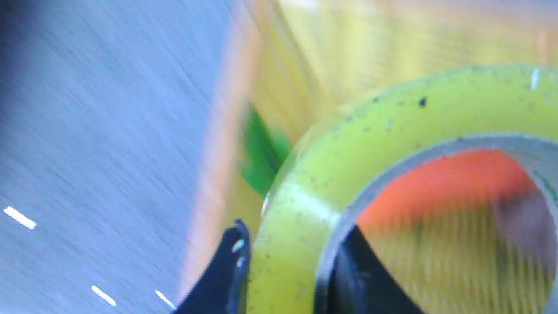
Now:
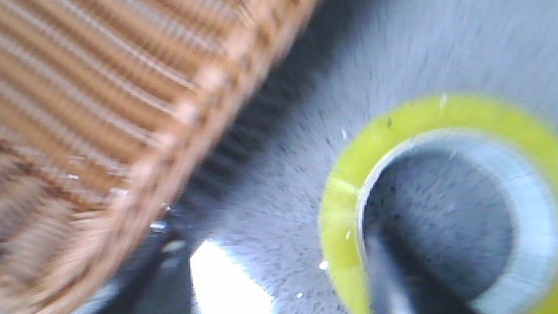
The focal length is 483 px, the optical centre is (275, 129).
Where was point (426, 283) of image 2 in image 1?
on the gripper
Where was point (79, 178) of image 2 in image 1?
out of view
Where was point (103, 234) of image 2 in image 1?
out of view
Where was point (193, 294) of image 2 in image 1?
on the gripper
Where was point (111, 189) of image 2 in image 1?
out of view
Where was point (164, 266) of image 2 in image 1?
on the gripper
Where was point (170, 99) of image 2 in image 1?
out of view
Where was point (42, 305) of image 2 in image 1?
out of view
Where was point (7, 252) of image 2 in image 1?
out of view
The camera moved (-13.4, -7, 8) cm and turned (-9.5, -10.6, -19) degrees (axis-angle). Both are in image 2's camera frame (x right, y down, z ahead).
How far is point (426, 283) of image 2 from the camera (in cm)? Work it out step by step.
In image 1: it moves with the camera, so can't triangulate
Depth ≈ 8.5 cm
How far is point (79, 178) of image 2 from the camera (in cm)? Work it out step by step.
In image 1: out of view, so can't triangulate
Depth ≈ 27.0 cm
